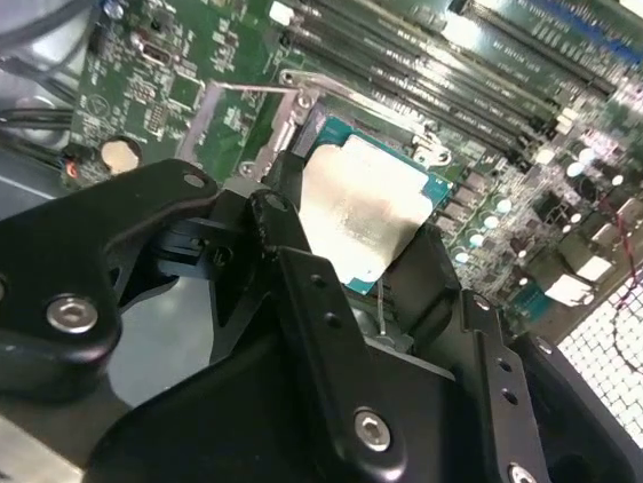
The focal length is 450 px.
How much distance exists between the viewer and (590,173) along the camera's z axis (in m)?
0.25

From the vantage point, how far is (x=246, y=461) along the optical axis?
0.06m

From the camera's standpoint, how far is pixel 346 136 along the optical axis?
134 mm

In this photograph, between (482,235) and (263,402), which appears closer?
(263,402)

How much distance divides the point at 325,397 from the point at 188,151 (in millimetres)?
153

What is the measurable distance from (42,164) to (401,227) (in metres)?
0.24

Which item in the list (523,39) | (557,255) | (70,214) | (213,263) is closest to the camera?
(70,214)

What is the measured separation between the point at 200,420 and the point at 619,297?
10.35 inches

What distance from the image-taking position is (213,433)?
6.0cm

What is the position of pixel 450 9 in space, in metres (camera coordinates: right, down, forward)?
(0.061, -0.110, 0.210)

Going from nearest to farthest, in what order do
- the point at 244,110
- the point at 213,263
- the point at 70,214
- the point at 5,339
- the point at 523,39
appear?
the point at 5,339 → the point at 70,214 → the point at 213,263 → the point at 523,39 → the point at 244,110

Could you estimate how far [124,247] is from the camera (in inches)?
3.18

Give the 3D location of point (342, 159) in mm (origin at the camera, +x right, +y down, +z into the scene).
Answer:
(6, -25, 136)

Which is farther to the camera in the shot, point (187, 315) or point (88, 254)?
point (187, 315)

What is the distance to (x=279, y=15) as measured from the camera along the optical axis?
197 mm

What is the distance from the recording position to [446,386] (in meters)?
0.09

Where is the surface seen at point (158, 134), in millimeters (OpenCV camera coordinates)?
(-90, -59, 249)

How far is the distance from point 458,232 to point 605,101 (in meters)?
0.10

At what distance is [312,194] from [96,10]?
161mm

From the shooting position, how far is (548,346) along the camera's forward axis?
0.11 m

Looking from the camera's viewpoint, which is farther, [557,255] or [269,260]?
[557,255]

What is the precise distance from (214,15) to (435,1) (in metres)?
0.10

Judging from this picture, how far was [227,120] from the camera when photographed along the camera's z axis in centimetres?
24.3
